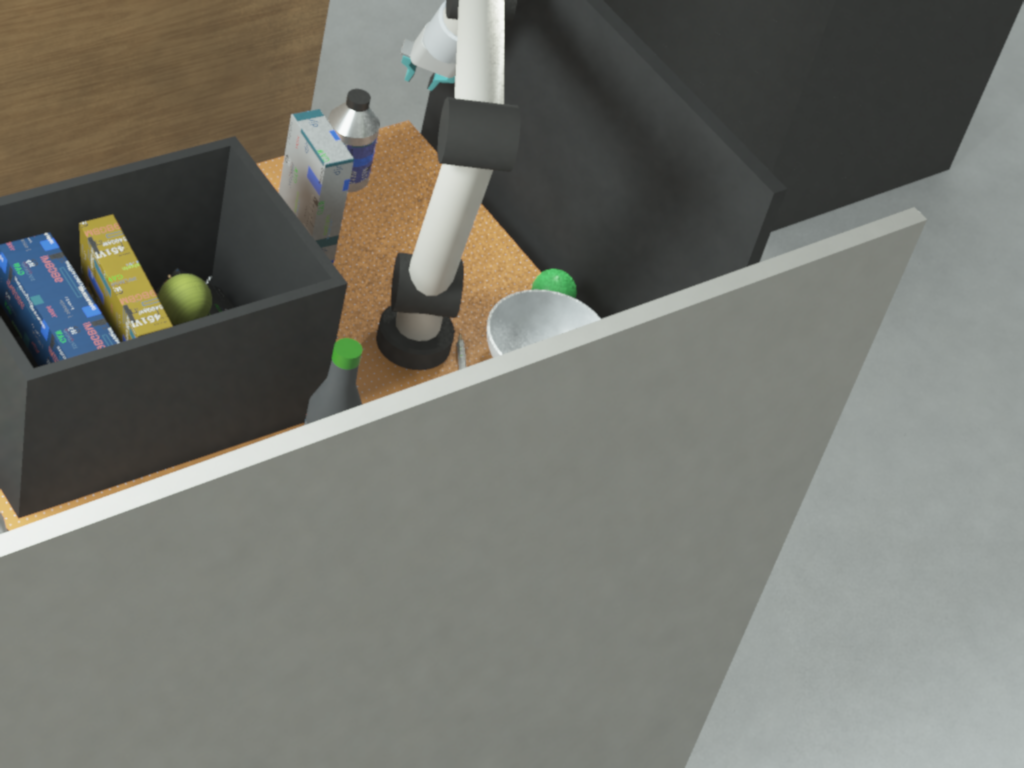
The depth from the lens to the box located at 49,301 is 2.5 metres.
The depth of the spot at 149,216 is 2.6 metres.
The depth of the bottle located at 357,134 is 2.9 metres.
